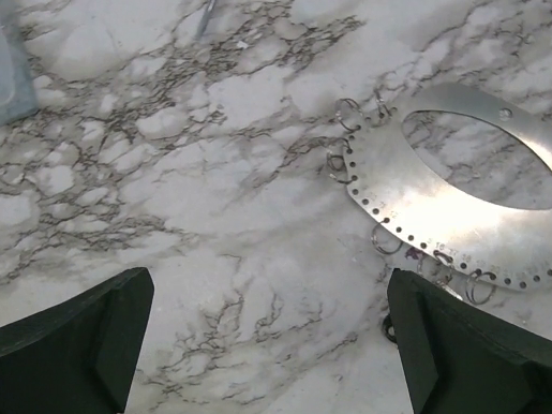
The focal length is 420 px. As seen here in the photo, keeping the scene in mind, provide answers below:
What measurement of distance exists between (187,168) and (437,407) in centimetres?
24.5

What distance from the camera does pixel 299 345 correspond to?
28.1 centimetres

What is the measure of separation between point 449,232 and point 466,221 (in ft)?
0.045

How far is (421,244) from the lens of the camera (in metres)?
0.275

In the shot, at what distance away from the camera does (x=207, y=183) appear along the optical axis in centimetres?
30.7

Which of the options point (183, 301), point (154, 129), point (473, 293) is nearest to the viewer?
point (473, 293)

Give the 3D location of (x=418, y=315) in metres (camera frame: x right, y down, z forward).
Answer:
(0.042, 0.032, 0.121)

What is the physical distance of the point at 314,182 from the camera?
296 mm

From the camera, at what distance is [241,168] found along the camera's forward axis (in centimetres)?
30.5

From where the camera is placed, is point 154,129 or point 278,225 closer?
point 278,225

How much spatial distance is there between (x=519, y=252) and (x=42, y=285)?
0.339 meters

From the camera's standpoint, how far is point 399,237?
0.278 metres

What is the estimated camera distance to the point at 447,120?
0.289 metres

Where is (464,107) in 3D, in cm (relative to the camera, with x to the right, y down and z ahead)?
(13.0, -6.8, 28.7)

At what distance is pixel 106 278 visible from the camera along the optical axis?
30.8 centimetres

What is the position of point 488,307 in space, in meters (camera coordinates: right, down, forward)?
(0.139, 0.066, 0.268)

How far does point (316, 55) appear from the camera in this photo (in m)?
0.309

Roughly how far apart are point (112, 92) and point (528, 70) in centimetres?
30.3

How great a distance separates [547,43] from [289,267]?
235 mm

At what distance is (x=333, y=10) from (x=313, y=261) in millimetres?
184

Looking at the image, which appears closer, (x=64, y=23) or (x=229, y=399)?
(x=229, y=399)

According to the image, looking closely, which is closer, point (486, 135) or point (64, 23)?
point (486, 135)

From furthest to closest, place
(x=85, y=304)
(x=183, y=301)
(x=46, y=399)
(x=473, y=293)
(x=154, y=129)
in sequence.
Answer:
(x=154, y=129) > (x=183, y=301) > (x=473, y=293) > (x=85, y=304) > (x=46, y=399)
